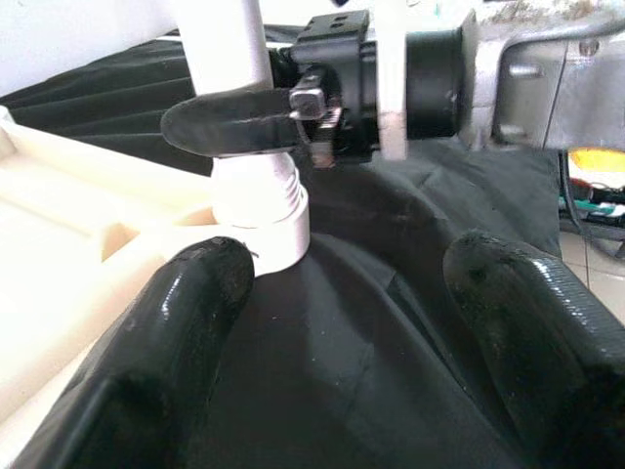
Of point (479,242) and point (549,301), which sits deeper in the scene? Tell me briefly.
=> Probably point (479,242).
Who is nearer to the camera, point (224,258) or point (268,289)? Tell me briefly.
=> That's point (224,258).
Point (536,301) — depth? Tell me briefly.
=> The depth is 2.6 in.
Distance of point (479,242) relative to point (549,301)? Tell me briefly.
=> Looks like 0.9 in.
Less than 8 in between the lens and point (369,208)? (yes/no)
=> No
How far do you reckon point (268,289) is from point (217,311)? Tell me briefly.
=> Roughly 6.3 in in a straight line.
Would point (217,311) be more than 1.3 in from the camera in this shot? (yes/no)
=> Yes
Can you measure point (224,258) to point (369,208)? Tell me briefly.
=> Roughly 8.3 in.
